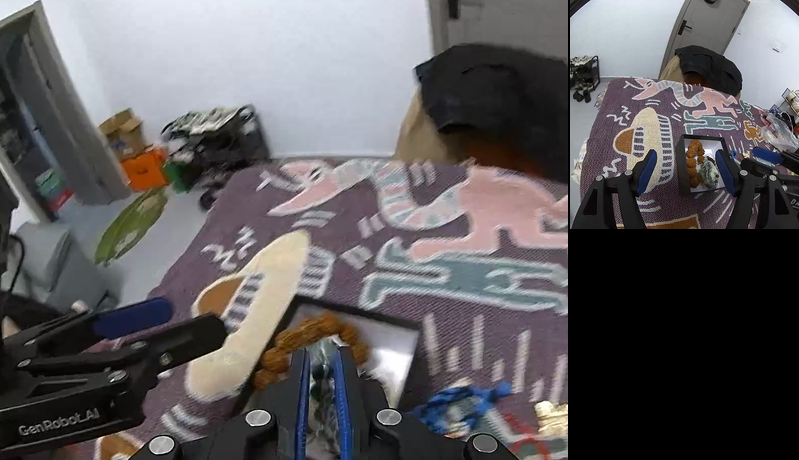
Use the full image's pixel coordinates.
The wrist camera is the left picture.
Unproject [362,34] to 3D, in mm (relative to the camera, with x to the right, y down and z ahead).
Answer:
(344, -975, 1289)

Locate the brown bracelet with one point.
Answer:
(299, 340)

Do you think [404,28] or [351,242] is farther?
[404,28]

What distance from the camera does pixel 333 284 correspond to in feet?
1.036

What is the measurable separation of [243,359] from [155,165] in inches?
91.90

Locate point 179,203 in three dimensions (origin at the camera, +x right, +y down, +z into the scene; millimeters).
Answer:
(-727, -199, 2112)

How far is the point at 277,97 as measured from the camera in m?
1.707

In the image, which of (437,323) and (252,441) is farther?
(437,323)

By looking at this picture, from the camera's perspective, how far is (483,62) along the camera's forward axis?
43.8 centimetres

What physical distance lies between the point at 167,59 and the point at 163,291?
1918 millimetres

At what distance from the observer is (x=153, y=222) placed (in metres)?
2.047

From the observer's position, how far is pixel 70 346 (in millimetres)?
150

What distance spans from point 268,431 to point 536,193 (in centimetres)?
40.3

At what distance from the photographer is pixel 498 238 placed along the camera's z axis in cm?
29.7

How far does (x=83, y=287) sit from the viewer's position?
130.4cm

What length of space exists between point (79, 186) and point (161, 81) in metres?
1.500

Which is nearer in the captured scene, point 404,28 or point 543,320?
point 543,320

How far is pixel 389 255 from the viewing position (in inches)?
12.78
